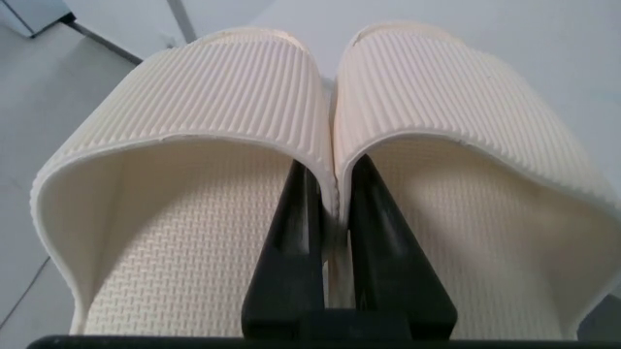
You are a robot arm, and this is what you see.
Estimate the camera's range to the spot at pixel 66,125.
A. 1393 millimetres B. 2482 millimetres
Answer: A. 1393 millimetres
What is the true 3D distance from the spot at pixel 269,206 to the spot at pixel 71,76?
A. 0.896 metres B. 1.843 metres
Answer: B. 1.843 metres
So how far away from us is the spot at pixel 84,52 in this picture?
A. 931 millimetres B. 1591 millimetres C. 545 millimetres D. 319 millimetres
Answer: B. 1591 millimetres
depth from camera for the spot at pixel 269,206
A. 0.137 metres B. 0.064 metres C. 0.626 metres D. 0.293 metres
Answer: A. 0.137 metres
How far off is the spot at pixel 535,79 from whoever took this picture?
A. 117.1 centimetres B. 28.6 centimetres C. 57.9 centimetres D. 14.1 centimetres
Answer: B. 28.6 centimetres
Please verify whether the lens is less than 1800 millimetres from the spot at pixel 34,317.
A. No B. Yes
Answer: B. Yes
